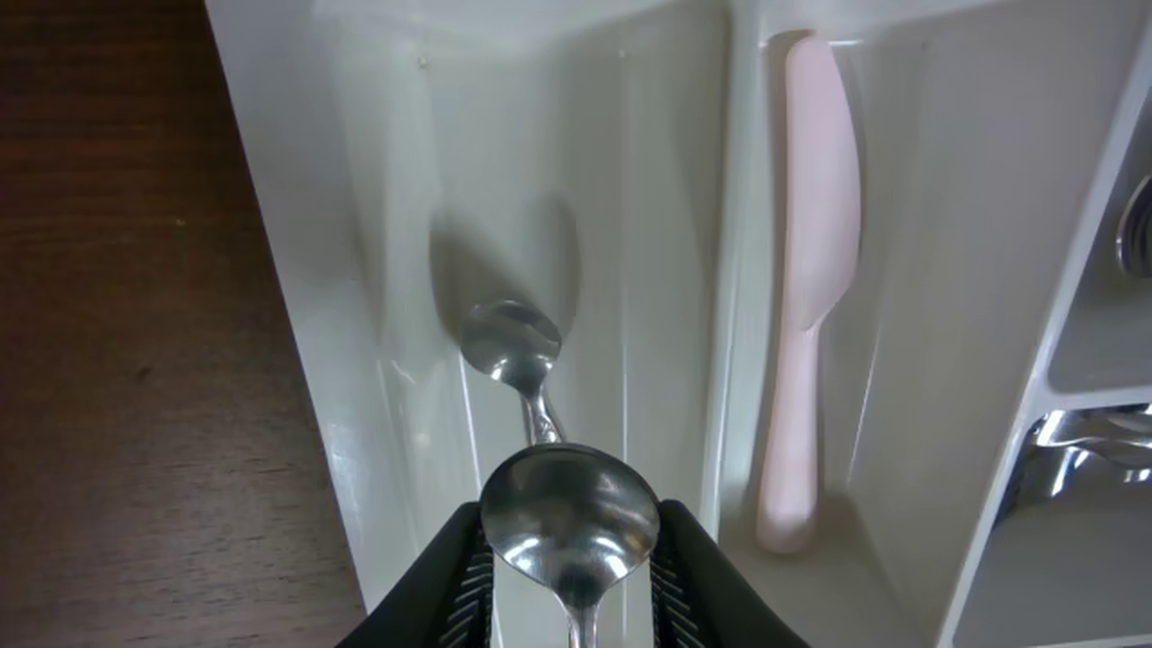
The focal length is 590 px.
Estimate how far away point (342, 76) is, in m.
0.116
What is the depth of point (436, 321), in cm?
17.2
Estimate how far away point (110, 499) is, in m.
0.190
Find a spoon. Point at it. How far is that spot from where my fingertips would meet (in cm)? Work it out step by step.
Where the fingertips would meet: pixel (572, 532), depth ~ 9.5 cm
Spoon: pixel (569, 519), depth ~ 8.8 cm
Ahead = object depth - fingertip depth = 8.8 - 9.5 = -0.7 cm
Right of the fingertips ~ 0.0 cm
Down from the fingertips ~ -0.5 cm
Total distance = sqrt(ahead**2 + right**2 + down**2) = sqrt((-0.7)**2 + 0.0**2 + (-0.5)**2) = 0.9 cm
